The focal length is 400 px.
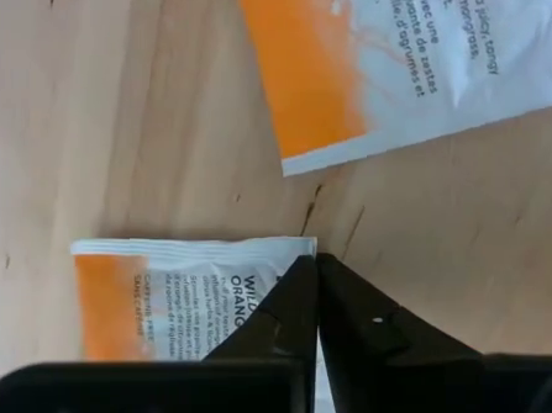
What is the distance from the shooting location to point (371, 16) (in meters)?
0.080

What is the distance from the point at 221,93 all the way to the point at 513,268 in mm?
79

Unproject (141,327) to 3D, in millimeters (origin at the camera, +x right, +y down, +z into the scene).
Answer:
(-41, 37, 122)

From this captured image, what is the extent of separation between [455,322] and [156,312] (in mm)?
82

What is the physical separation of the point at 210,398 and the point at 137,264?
0.296 ft

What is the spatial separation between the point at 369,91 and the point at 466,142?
0.076 feet

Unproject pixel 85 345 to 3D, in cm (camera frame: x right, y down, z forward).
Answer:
(-6.3, 4.6, 13.4)

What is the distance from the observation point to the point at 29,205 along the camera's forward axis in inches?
5.13

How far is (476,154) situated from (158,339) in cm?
10.0

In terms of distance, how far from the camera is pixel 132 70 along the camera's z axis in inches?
4.17

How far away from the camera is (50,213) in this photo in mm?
128

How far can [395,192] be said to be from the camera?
9.2 cm

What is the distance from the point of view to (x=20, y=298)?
0.469 ft

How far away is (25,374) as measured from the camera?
0.114 feet

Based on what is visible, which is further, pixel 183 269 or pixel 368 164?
pixel 183 269

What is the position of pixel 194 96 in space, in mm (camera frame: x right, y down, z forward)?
(-20, -28, 102)

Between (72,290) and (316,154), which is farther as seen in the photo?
(72,290)

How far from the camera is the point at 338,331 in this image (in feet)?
0.272

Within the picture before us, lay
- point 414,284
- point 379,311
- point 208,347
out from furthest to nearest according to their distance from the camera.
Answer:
point 208,347, point 414,284, point 379,311

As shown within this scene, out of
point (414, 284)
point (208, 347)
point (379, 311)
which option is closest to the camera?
point (379, 311)

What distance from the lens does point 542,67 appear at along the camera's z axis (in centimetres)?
7.3

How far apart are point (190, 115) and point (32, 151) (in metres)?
0.056

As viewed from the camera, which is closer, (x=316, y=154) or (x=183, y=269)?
(x=316, y=154)
